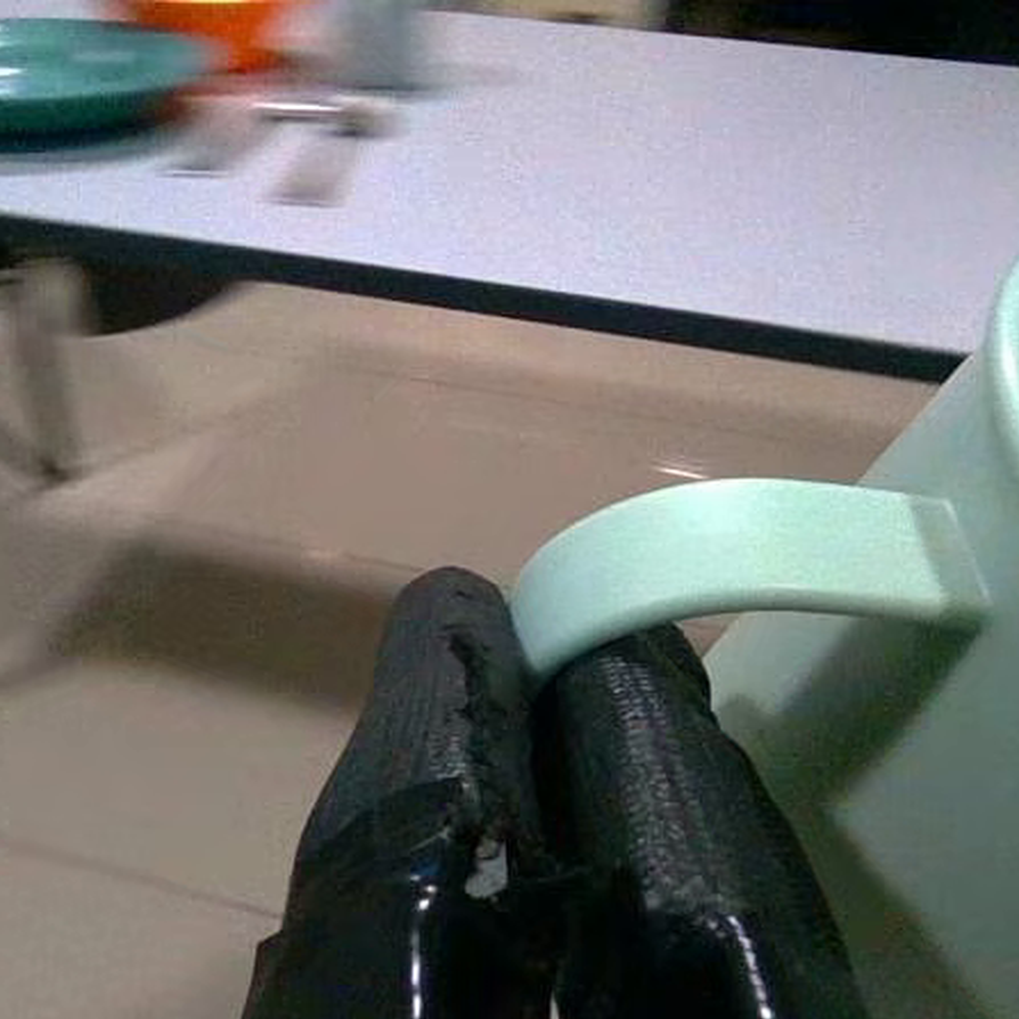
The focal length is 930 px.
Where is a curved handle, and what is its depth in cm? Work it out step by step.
Location: (742, 568)
Opposite edges: (510, 594), (963, 535)
Size in the image = √((963 − 510)² + (594 − 535)²) = 457 px
True size ≈ 3.6 cm
Distance from the camera = focal length × true size ÷ size in the image = 930 × 3.6 ÷ 457 = 7.3 cm
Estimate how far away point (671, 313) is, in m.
0.353
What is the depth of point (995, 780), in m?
0.074
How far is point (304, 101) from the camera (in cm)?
56.5
